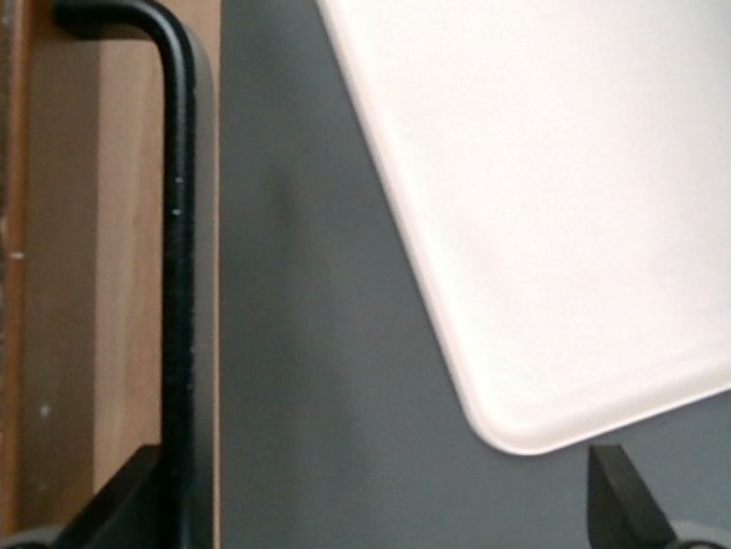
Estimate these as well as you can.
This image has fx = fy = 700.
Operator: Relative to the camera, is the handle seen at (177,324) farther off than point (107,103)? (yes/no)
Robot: No.
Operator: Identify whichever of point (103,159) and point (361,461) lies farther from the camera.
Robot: I'd go with point (361,461).
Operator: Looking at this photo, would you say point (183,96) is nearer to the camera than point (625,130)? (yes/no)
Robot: Yes.
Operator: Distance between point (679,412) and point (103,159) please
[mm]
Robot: roughly 331 mm
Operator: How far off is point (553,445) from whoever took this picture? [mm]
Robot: It's about 391 mm away.
